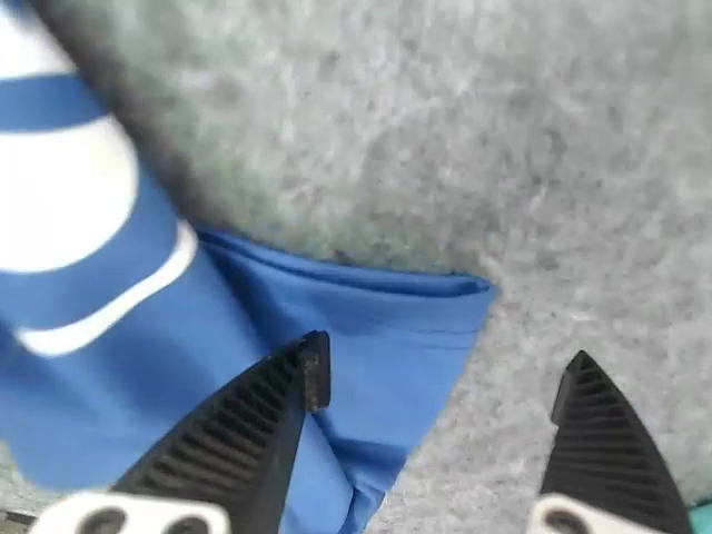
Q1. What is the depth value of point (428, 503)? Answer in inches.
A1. approx. 8.1 in

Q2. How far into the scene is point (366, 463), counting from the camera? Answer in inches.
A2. approx. 7.1 in

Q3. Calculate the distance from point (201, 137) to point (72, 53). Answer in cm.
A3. approx. 2.6 cm

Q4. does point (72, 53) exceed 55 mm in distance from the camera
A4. yes

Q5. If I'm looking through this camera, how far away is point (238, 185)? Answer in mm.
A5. approx. 110 mm

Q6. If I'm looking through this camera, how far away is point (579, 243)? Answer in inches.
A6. approx. 4.5 in

